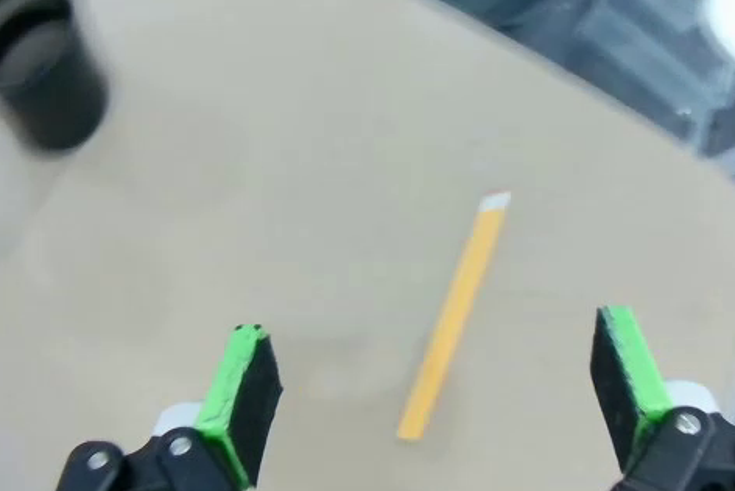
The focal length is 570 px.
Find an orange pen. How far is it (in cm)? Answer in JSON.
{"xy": [455, 315], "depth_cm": 38.2}
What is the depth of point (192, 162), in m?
0.361
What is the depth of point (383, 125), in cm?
40.6
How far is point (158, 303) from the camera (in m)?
0.330
